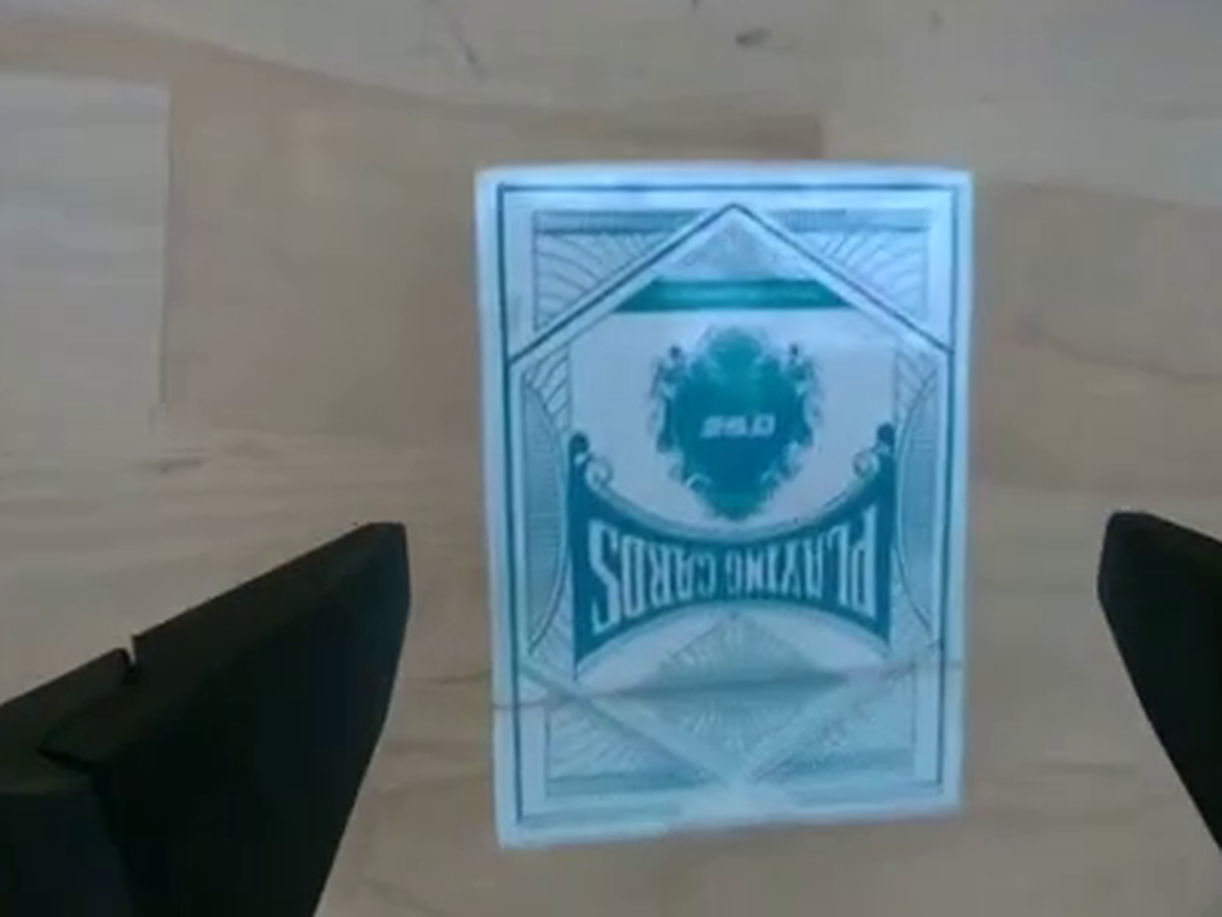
the flat teal-and-white playing-card box at pixel (725, 496) grasp width - 64 mm
the flat teal-and-white playing-card box at pixel (725, 496) range from camera - 131 mm
